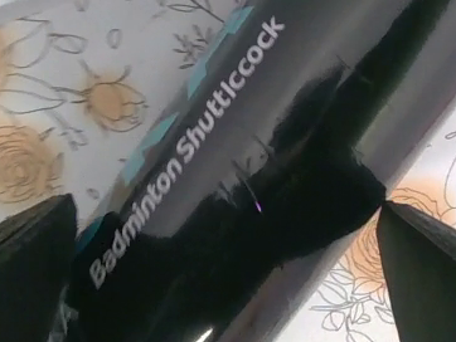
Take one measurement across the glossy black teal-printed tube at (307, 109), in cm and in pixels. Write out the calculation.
True size ≈ 5.6 cm
Edges: (215, 39), (395, 176)
Size in pixels = sqrt((395 - 215)^2 + (176 - 39)^2) = 226 px
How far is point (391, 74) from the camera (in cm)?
12.1
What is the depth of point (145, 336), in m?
0.131
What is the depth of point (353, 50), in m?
0.120
